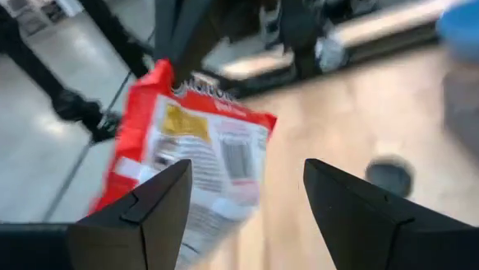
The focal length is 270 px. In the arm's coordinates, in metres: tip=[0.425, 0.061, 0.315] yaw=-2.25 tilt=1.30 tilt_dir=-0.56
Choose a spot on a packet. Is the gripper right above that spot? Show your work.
Packet: at (195, 151)
Spot straight below the gripper: below the picture
Gap right in the picture ≈ -0.023 m
Gap up in the picture ≈ 0.017 m
Picture right, in the arm's axes = (cos(yaw), sin(yaw)) = (cos(-2.25), sin(-2.25)) = (-0.628, -0.778)
Picture up, in the arm's axes = (-sin(yaw), cos(yaw)) = (0.778, -0.628)
Move = gap right × picture right + gap up × picture up = -0.023 × (-0.628, -0.778) + 0.017 × (0.778, -0.628) = (0.028, 0.007) m
Target = tip + move = (0.425, 0.061) + (0.028, 0.007) = (0.453, 0.068) m
Distance to move = √(0.028² + 0.007²) = 0.029 m
Lined up (within 0.02 m)? 0.029 ≥ 0.02, so no
